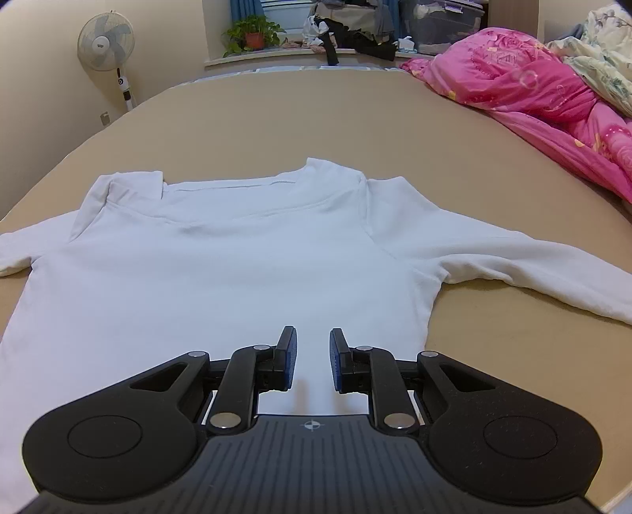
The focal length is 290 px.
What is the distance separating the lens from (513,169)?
1.496ft

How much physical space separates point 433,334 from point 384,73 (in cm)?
124.0

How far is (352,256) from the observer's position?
10.95 inches

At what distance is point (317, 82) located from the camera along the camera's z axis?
908 millimetres

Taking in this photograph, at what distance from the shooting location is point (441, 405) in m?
0.066

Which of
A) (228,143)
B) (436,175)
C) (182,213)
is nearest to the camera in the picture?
(182,213)

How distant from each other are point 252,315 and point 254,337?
0.071ft

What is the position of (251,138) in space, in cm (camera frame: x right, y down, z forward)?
(-12.6, -24.6, 52.5)

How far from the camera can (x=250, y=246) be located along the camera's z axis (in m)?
0.295

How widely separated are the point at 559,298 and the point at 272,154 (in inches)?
17.96

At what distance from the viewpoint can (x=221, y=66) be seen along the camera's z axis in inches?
63.97

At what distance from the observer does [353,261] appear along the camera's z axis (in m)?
0.274

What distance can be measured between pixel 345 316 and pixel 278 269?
0.257ft

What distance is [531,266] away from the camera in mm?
252

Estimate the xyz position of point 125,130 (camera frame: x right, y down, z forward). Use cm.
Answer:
(-59.7, -42.4, 71.3)

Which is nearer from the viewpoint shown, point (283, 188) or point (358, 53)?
point (283, 188)

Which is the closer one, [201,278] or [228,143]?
[201,278]

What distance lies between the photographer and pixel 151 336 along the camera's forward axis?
8.81 inches

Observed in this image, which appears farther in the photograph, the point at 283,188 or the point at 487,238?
the point at 283,188

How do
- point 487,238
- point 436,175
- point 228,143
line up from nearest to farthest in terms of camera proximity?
point 487,238
point 436,175
point 228,143

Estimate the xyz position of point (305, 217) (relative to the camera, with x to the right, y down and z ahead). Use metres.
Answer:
(-0.013, -0.054, 0.324)

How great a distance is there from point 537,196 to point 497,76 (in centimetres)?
56.1

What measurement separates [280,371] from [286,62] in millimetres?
2078
